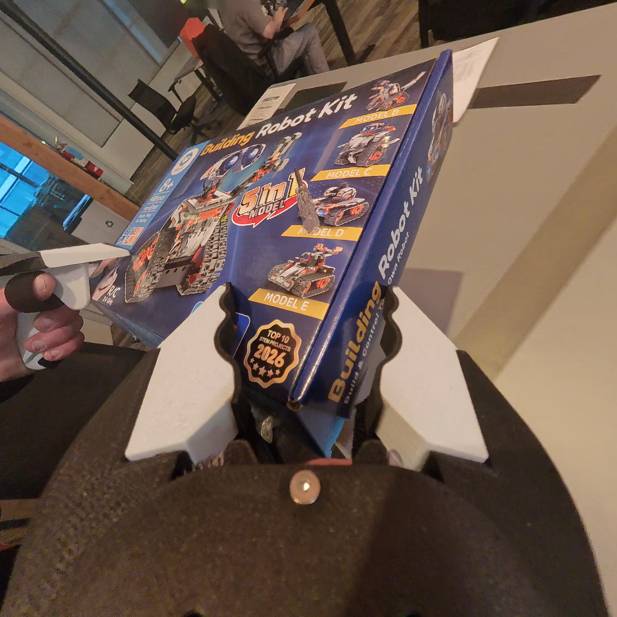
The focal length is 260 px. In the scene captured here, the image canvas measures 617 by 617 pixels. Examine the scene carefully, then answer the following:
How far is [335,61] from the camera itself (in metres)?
2.69

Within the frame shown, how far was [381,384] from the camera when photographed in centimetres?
7.5

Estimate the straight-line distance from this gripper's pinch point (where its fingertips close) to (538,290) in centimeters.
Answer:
29.2

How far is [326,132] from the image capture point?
0.17 metres

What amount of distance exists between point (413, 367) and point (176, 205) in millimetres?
259

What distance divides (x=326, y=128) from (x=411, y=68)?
60 millimetres

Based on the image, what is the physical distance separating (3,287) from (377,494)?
35.2 cm

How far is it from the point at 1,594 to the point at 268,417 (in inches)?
19.99

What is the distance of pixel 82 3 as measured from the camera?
4837mm

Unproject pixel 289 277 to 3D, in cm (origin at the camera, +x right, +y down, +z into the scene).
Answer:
(-1.0, -1.6, 13.2)

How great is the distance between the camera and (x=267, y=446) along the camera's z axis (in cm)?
13.9

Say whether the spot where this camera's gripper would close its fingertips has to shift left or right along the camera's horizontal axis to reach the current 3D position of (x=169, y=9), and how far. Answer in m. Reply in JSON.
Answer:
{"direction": "left", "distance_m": 2.426}

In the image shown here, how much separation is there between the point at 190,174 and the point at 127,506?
29.0cm

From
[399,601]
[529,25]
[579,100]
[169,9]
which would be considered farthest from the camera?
[169,9]

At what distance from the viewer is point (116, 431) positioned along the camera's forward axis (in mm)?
62

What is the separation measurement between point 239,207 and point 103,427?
15.9 cm

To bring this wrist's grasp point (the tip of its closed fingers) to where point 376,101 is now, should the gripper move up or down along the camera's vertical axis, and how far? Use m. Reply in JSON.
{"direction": "up", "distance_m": 0.115}

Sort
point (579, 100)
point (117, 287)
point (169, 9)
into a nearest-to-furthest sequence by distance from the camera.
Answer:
point (117, 287), point (579, 100), point (169, 9)

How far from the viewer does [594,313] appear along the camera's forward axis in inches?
6.24

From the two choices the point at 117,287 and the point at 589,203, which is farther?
the point at 589,203

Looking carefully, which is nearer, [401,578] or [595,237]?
[401,578]

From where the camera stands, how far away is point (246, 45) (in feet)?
6.57

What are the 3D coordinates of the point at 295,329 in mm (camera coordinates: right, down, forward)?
(-6, 9, 117)

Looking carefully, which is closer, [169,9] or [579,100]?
[579,100]

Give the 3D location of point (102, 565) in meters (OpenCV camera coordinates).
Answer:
(-0.032, 0.040, 0.040)

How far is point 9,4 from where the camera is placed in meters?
0.55

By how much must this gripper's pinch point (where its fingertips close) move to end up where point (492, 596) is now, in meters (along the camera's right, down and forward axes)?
(0.026, 0.057, -0.115)
